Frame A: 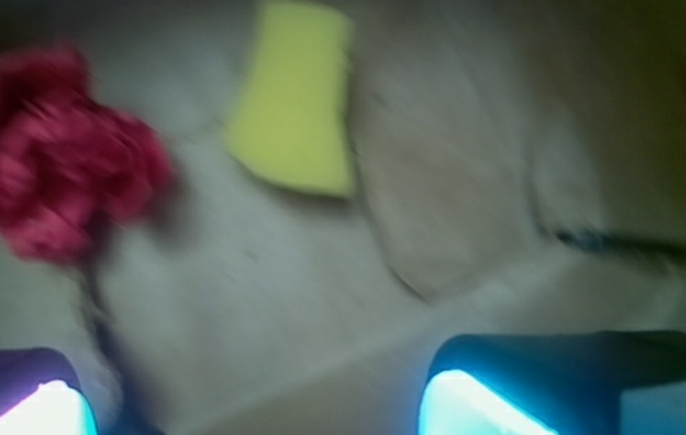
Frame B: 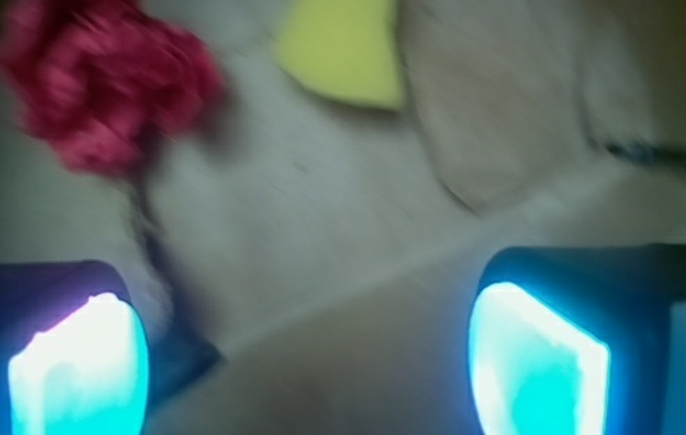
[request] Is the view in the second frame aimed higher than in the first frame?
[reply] No
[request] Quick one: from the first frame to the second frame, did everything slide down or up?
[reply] Up
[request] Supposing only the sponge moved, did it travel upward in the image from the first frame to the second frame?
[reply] Yes
